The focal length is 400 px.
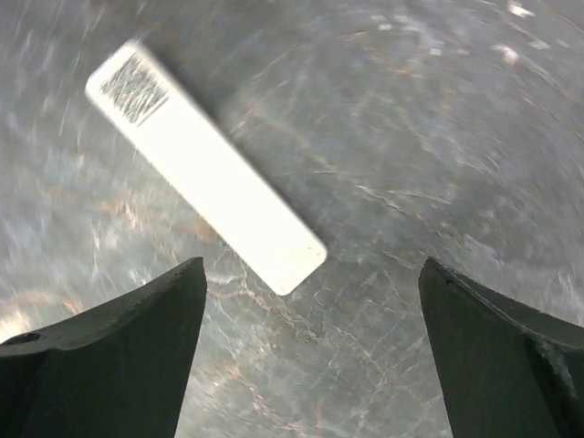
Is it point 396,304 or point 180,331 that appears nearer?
point 180,331

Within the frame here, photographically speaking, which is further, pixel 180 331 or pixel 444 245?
pixel 444 245

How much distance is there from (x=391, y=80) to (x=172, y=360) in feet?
0.588

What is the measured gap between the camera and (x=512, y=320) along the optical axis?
0.083m

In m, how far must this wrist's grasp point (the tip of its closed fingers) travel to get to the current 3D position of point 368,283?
0.086

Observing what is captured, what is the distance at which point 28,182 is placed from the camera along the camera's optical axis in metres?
0.229

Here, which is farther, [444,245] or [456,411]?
[444,245]

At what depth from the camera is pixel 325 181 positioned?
0.222 metres

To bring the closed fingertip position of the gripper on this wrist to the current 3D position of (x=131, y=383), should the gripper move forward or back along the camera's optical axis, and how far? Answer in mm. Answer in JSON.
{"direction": "back", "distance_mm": 58}

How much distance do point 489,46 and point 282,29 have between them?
0.116 metres

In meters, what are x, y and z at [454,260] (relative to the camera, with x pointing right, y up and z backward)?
(0.094, -0.024, -0.222)

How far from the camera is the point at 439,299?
0.123 metres

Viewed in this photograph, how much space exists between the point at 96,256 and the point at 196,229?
60mm

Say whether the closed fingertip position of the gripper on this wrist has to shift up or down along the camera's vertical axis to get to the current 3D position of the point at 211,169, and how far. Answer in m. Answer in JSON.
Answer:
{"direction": "up", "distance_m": 0.043}

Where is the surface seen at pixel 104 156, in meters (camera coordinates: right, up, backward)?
(-0.104, 0.035, -0.226)

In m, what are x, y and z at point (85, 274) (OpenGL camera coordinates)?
(-0.117, -0.032, -0.232)

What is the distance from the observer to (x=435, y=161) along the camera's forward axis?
218 millimetres

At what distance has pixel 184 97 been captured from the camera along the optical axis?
0.202 metres

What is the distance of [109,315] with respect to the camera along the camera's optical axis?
0.093 meters

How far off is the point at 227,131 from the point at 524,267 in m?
0.187

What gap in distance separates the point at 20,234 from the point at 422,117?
23.7 centimetres

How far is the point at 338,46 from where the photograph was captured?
0.216 metres

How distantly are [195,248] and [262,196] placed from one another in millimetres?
54

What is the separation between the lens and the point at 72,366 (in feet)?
0.231

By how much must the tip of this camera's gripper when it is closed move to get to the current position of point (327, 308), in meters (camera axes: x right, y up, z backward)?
(0.013, -0.035, -0.078)
